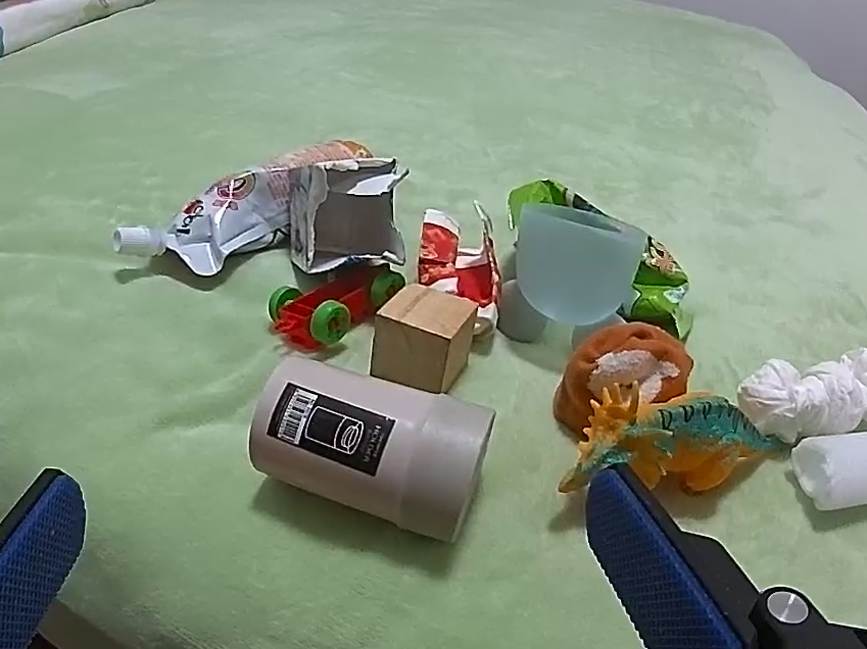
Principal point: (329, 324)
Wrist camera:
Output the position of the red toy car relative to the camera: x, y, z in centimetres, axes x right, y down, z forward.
(-0.4, -1.1, 32.2)
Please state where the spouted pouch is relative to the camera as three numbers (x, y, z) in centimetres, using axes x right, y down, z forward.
(-6.4, -5.5, 36.2)
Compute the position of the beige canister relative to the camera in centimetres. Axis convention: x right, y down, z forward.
(0.9, 4.2, 20.5)
